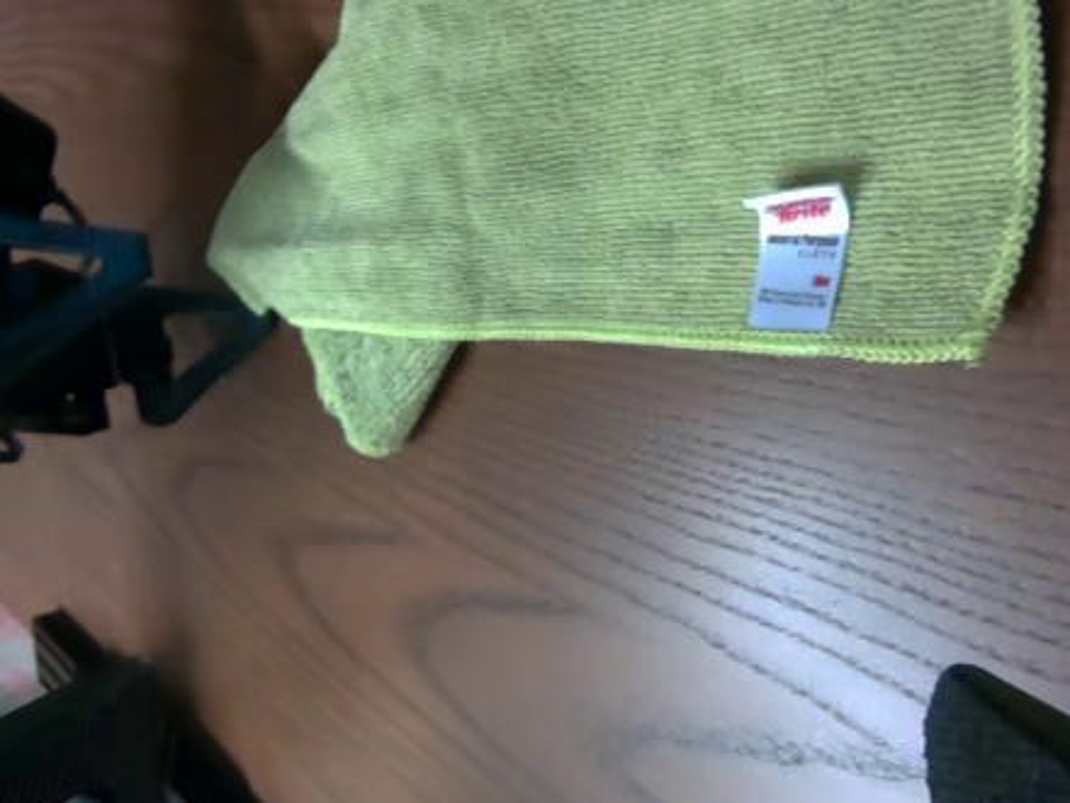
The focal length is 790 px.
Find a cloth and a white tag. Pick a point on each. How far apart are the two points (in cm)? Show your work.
Cloth: at (504, 173), depth ≈ 23.4 cm
White tag: at (806, 217), depth ≈ 18.0 cm
Offset across the image ≈ 7.6 cm
Depth offset = 23.4 − 18.0 = 5.4 cm
Straight-line distance = √(offset across the image² + depth offset²) = √(7.6² + 5.4²) = 9.3 cm
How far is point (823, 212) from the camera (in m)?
0.177
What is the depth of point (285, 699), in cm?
39.9
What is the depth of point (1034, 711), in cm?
7.8
